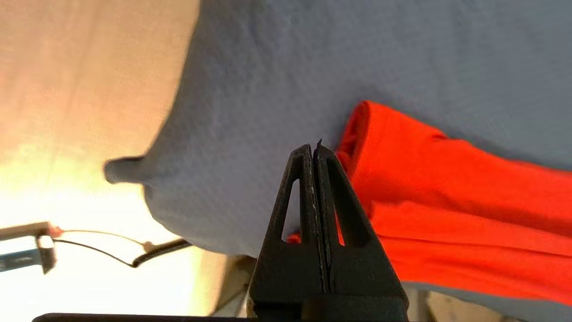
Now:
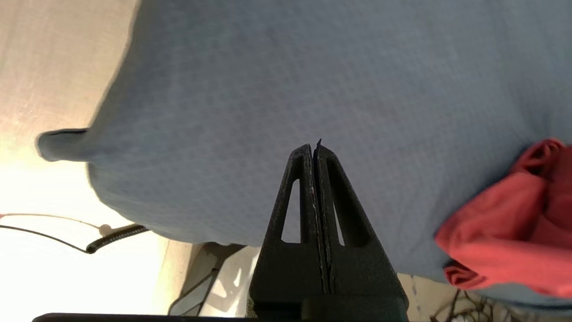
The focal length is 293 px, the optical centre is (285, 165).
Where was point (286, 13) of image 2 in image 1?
[304, 61]
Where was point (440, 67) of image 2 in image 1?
[445, 96]
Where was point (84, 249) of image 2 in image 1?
[130, 263]
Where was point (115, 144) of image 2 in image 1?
[167, 170]
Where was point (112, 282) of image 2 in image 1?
[153, 296]
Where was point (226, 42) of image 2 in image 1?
[256, 86]
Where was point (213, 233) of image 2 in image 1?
[244, 245]
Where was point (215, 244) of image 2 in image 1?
[247, 259]
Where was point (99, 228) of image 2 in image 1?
[143, 244]
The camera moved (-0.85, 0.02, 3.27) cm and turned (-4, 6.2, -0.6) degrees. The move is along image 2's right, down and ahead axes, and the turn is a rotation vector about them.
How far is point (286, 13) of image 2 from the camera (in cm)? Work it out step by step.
Same point in image 1: (304, 61)
Lens distortion: small
Corrected for the turn = (304, 61) rotated by (4, -6.2, 0.6) degrees = (274, 38)
Shift in y = 38 - 13 = 25 px
Pixels from centre = 38 - 165 = -127 px
Depth = (focal length * move down - pixels from centre * move ahead) / shift = (293 * 0.02 - (-127) * 3.27) / 25 = (5.86 - (-415.29)) / 25 = 421.15 / 25 = 16.8 cm
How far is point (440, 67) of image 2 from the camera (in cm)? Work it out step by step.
Same point in image 1: (445, 96)
Lens distortion: small
Corrected for the turn = (445, 96) rotated by (4, -6.2, 0.6) degrees = (409, 80)
Shift in x = 409 - 440 = -31 px
Pixels from centre = 409 - 285 = 124 px
Depth = (focal length * move right - pixels from centre * move ahead) / shift = (293 * (-0.85) - 124 * 3.27) / (-31) = (-249.05 - 405.48) / (-31) = -654.53 / (-31) = 21.1 cm
